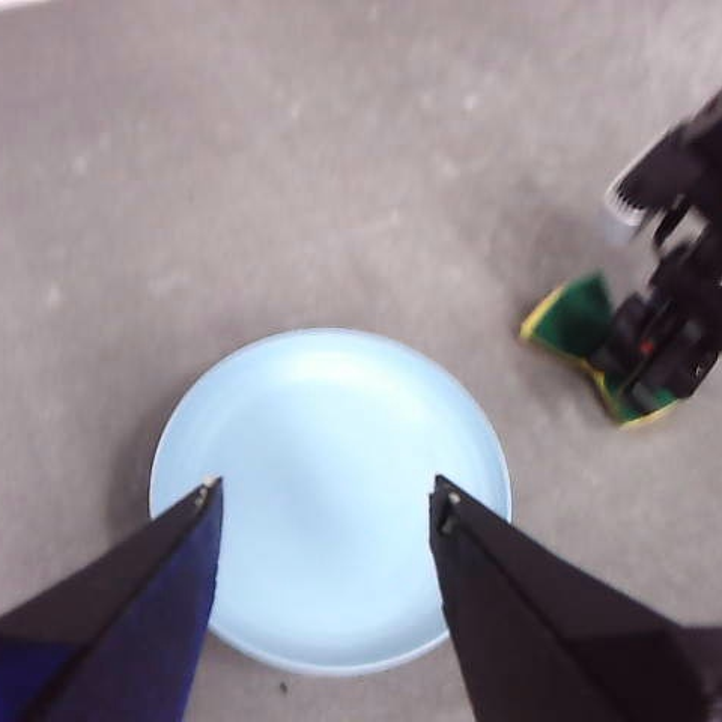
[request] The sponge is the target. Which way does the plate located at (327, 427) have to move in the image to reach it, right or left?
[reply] right
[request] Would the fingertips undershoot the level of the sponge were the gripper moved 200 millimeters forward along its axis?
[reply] yes
